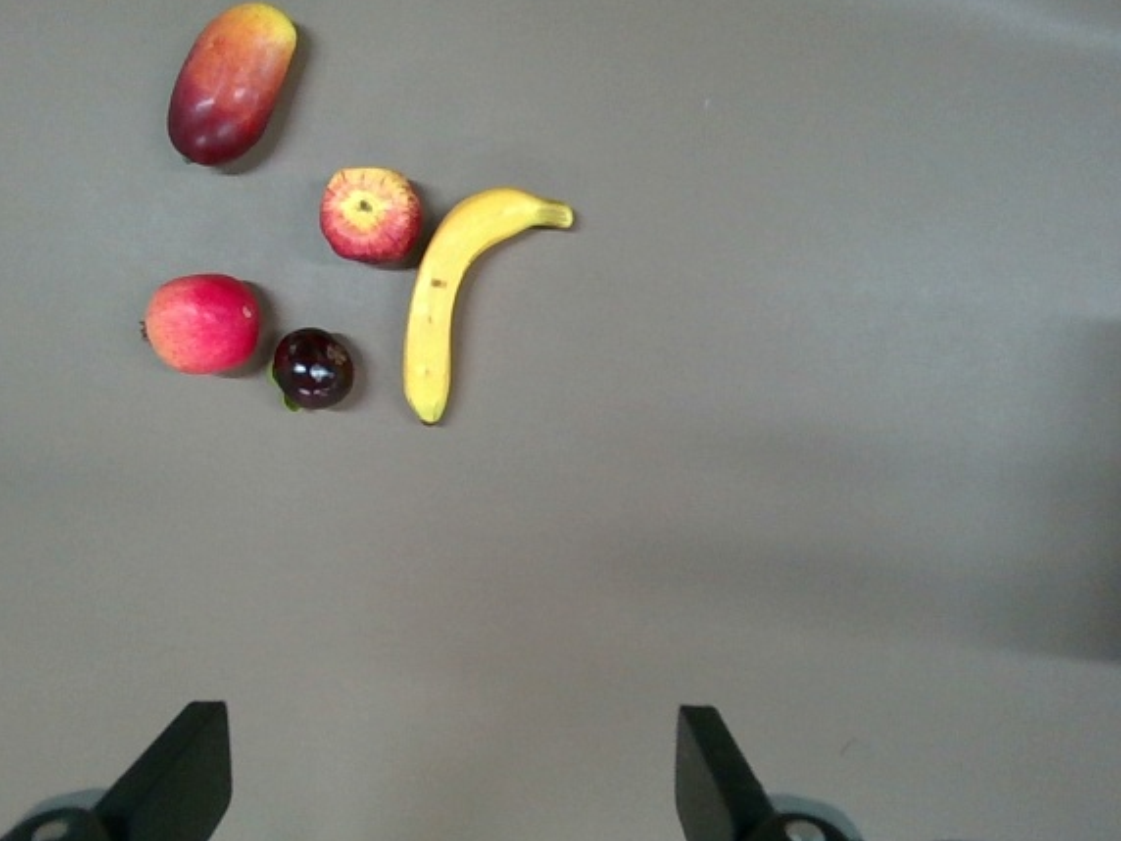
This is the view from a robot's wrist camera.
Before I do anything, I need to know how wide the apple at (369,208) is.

The true width of the apple at (369,208) is 2.6 inches.

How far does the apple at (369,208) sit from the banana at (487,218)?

As the crow flies, the banana at (487,218) to the apple at (369,208) is 3.3 inches.

